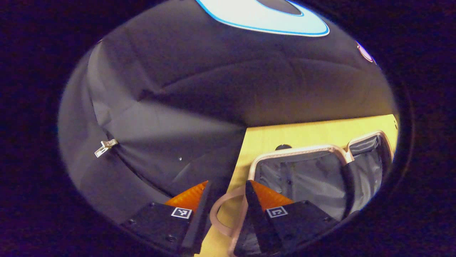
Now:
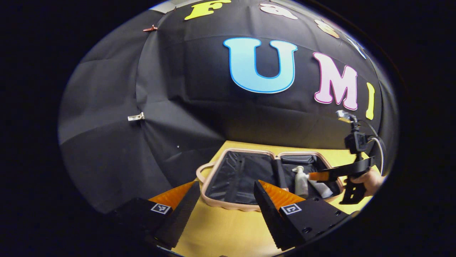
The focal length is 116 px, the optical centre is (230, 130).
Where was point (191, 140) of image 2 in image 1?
[196, 145]
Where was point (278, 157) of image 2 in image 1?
[347, 153]
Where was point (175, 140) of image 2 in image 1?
[173, 151]
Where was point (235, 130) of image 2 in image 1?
[258, 111]
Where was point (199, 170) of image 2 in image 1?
[218, 207]
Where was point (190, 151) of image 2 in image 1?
[202, 160]
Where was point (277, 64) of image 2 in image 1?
out of view
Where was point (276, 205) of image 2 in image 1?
on the gripper
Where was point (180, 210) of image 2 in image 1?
on the gripper
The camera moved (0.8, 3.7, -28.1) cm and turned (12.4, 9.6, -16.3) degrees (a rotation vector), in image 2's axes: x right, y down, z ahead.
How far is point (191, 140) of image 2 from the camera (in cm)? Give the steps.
Match in image 1: (196, 145)
Lens distortion: small
Without the rotation = (196, 145) rotated by (-12.4, -9.6, 16.3) degrees = (165, 159)
Parallax in x = 165 - 191 = -26 px
Pixels from centre = 165 - 230 = -65 px
Depth = (focal length × move right - pixels from centre × move ahead) / parallax = (116 × 0.8 - (-65) × (-28.1)) / (-26) = (92.8 - 1826.5) / (-26) = -1733.7 / (-26) = 66.7 cm
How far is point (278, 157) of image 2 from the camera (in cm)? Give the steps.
Match in image 1: (347, 153)
Lens distortion: too large to triangulate
Estimated depth ≈ 44.3 cm
